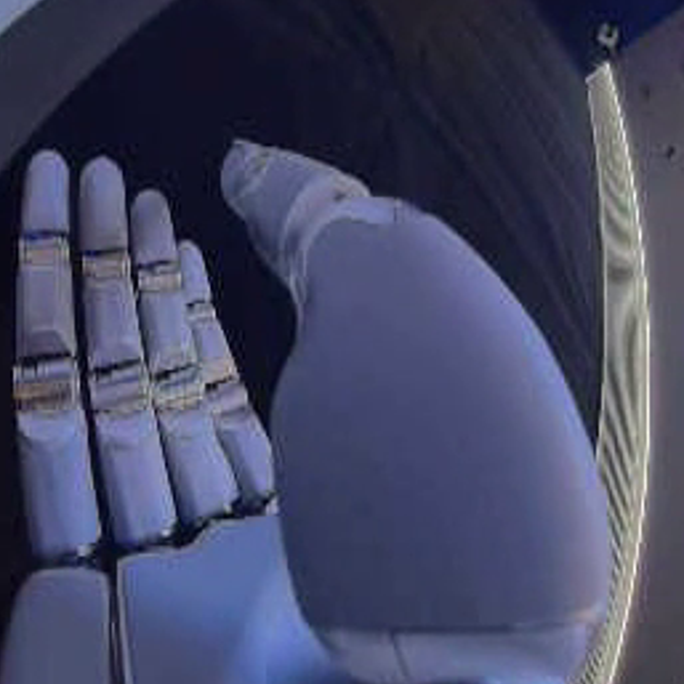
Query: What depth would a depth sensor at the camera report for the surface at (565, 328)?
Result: Roughly 4.2 ft
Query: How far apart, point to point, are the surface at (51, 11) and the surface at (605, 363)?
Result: Roughly 6.9 ft
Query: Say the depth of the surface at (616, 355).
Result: Roughly 5.2 ft
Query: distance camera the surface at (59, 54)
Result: Roughly 0.5 ft
